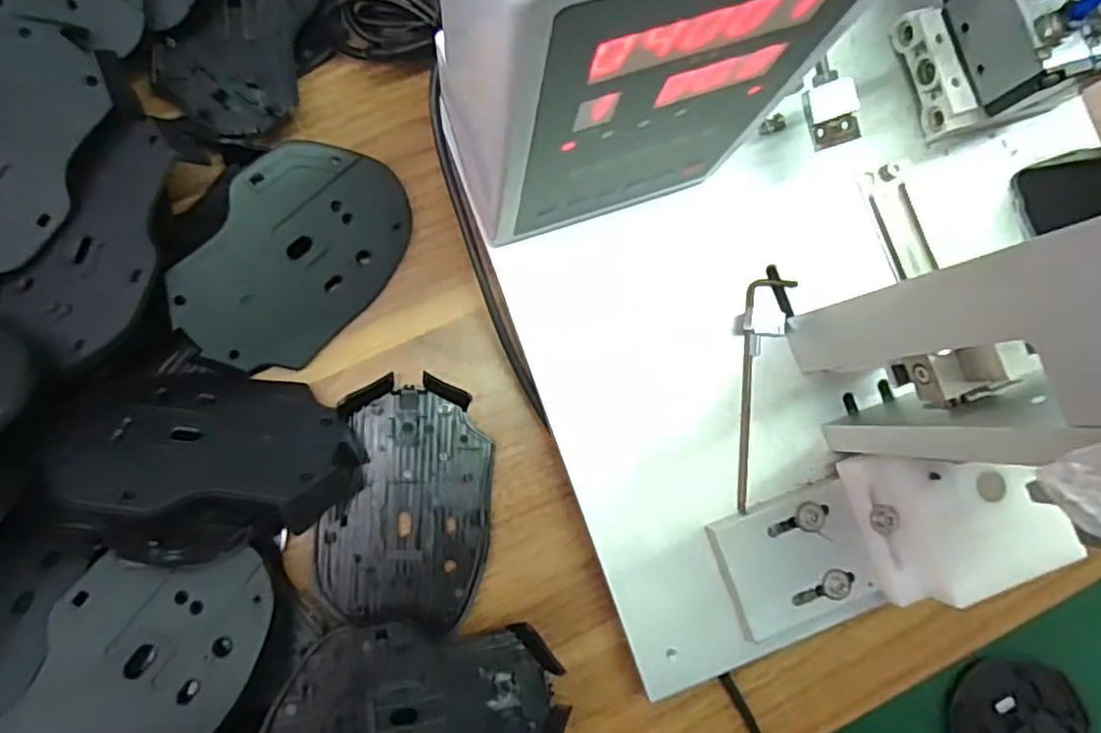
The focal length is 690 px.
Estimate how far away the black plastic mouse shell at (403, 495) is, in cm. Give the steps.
Edges: (426, 374), (426, 630)
Real size ≈ 11.5 cm
Size in pixels = 630 - 374 = 256 px
Distance from the camera = focal length * real size / size in pixels = 690 * 11.5 / 256 = 31.0 cm
